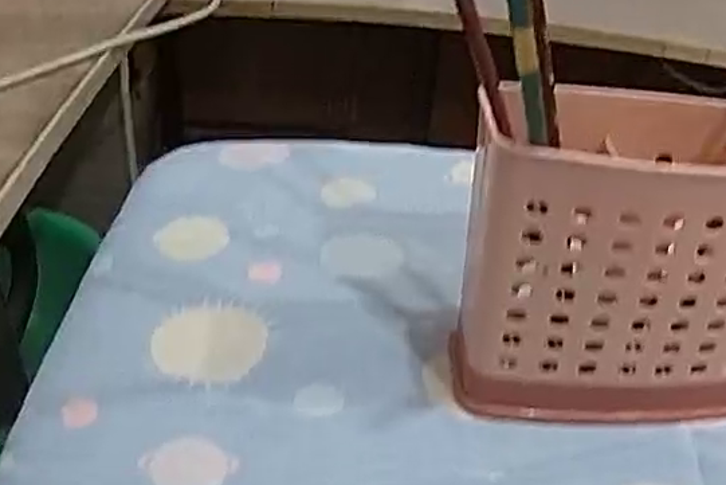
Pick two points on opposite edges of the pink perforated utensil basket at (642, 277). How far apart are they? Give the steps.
Physical span ≈ 15.8 cm
Edge pixels: (643, 420), (674, 95)
Apparent span = √((674 - 643)² + (420 - 95)²) = 326 px
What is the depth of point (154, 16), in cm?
65.2
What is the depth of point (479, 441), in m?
0.386
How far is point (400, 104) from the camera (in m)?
0.889
